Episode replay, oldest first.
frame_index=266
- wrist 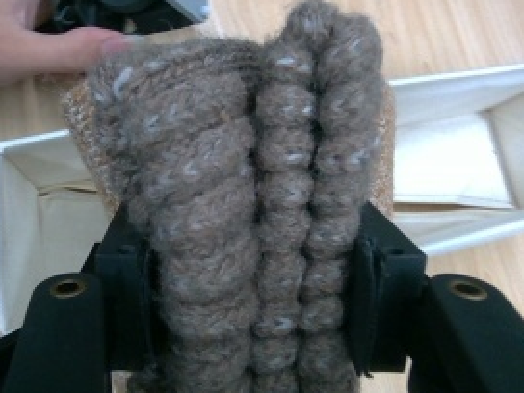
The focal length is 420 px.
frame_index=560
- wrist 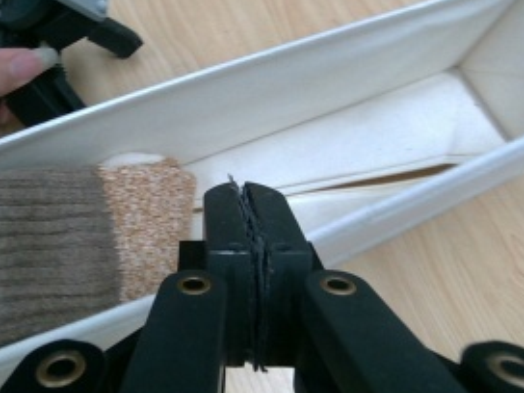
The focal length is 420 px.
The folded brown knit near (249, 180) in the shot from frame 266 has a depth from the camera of 0.081 metres.
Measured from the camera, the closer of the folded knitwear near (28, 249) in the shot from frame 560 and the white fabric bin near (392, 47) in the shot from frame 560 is the folded knitwear.
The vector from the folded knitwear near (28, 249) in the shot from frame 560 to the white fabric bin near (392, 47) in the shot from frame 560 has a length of 0.252 metres.
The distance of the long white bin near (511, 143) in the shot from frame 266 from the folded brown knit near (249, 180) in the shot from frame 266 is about 0.371 metres.
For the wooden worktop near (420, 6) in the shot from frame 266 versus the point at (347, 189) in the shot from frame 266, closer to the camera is the point at (347, 189) in the shot from frame 266.
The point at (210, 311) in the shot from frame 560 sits 0.065 metres from the camera.
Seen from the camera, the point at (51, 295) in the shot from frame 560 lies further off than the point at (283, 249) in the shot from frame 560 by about 0.102 metres.
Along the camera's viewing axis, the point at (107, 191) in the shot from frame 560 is 0.215 metres out.
